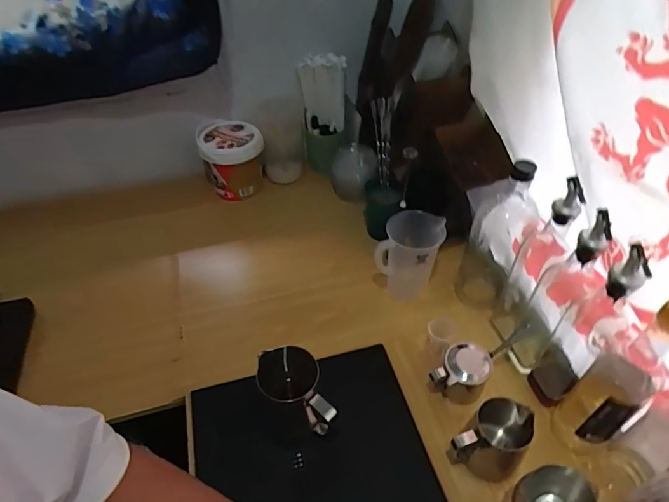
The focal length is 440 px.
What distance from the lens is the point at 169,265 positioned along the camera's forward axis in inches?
33.54

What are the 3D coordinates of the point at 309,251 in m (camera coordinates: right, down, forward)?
(-0.049, 0.002, 0.872)

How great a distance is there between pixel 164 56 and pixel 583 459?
0.924m

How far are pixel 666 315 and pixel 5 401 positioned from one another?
1.858 ft

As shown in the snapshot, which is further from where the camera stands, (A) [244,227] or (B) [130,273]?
(A) [244,227]

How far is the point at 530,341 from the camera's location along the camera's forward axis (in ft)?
2.222

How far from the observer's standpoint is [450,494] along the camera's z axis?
56.6 centimetres

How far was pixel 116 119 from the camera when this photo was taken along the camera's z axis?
875mm

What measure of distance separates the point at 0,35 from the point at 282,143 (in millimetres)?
520

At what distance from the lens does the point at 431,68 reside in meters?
0.717

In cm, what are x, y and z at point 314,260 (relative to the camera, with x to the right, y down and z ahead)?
(-3.7, 1.7, 83.6)

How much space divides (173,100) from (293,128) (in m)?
0.242

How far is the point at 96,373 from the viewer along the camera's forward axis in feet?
2.269

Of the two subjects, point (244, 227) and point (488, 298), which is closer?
point (488, 298)

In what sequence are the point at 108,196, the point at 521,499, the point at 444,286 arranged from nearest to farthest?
the point at 521,499 < the point at 444,286 < the point at 108,196

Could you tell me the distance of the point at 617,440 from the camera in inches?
22.04

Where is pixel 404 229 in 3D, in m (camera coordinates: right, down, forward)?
(0.116, -0.035, 0.734)

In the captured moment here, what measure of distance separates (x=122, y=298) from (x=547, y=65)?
2.640 ft

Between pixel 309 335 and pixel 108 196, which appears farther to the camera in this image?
pixel 108 196

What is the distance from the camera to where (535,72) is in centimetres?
61.8

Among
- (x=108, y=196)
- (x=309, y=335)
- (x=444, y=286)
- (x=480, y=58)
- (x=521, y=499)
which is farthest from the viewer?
(x=108, y=196)

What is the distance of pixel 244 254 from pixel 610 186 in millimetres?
613

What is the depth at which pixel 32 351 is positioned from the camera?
0.712 m
